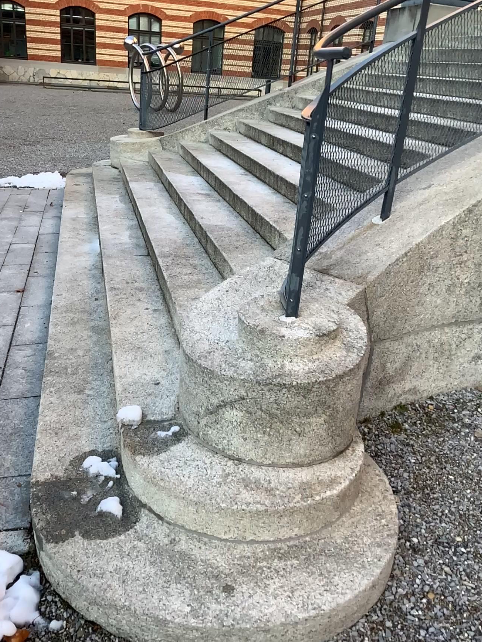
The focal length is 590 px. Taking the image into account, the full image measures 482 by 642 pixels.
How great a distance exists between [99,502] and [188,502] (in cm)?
33

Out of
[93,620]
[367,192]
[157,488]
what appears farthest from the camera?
[367,192]

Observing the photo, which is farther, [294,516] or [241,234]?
[241,234]

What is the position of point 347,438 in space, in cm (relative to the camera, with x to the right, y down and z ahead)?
(39, 42, 215)

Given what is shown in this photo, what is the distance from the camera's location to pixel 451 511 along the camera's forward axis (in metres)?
2.31

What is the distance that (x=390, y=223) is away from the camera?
2.78 metres

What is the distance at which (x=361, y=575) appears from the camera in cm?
183

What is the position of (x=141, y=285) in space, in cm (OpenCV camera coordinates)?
(-60, -22, 353)

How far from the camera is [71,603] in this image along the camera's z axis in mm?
1827

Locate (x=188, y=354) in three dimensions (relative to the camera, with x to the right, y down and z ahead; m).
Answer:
(-0.19, 0.12, 2.15)

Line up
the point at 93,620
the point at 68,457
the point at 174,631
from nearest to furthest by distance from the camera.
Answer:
the point at 174,631 → the point at 93,620 → the point at 68,457

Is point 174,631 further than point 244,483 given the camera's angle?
No

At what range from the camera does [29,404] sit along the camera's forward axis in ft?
9.10

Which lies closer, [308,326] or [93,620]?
[93,620]

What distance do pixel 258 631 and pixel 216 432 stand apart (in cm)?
64

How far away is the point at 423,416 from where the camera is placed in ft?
9.55

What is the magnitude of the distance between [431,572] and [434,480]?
1.65 feet

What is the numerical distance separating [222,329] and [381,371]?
97 centimetres

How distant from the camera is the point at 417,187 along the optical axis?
115 inches

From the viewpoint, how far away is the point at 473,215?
9.08ft

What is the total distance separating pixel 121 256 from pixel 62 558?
8.38 ft

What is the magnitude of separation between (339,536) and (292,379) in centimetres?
54

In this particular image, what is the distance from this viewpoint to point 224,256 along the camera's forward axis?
3.42 metres
